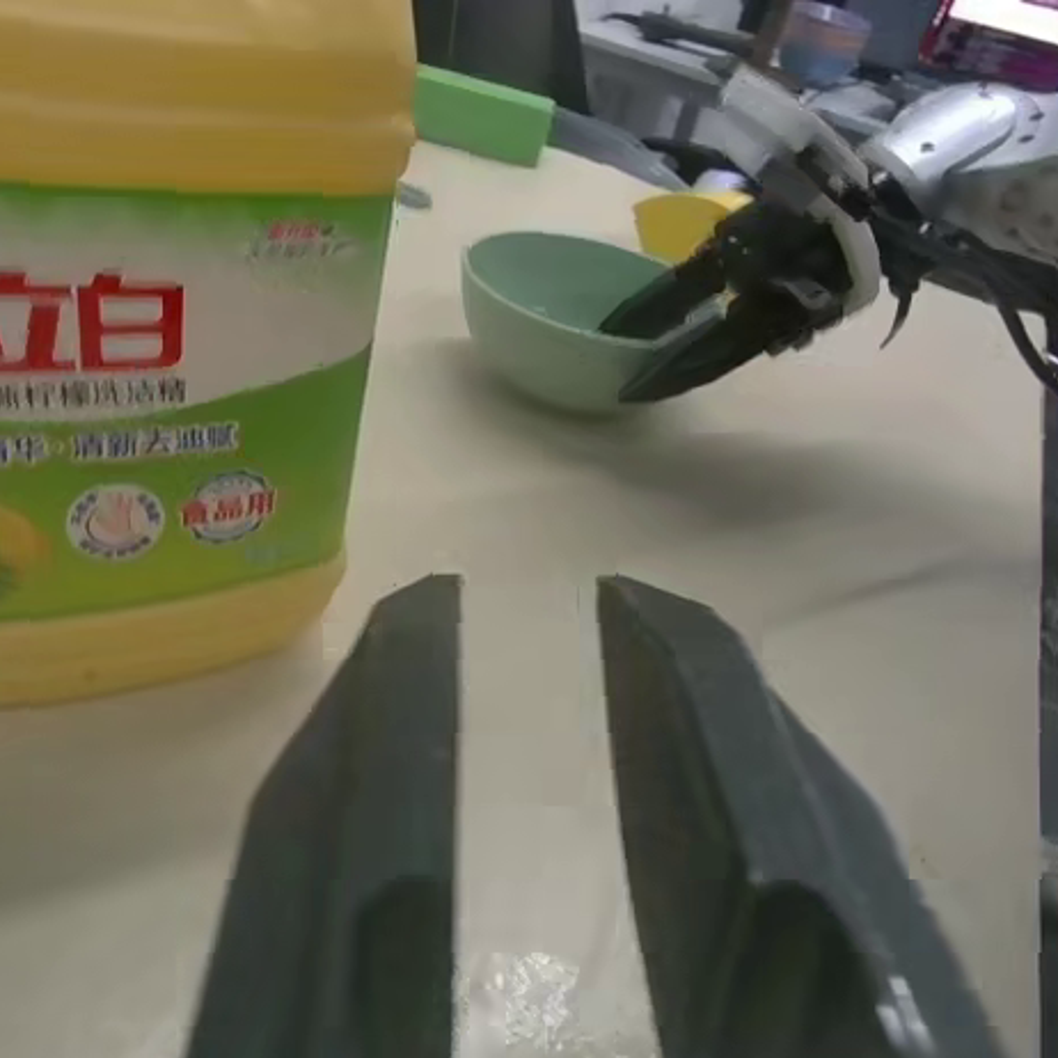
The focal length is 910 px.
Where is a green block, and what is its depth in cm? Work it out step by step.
Location: (486, 120)
Opposite edges: (470, 151), (489, 82)
Size in pixels = √((489 - 470)² + (151 - 82)²) = 72 px
Real size ≈ 6.3 cm
Distance = focal length · real size / size in pixels = 910 · 6.3 / 72 = 79.6 cm
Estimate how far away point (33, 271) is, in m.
0.168
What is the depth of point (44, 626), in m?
0.221
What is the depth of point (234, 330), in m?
0.193
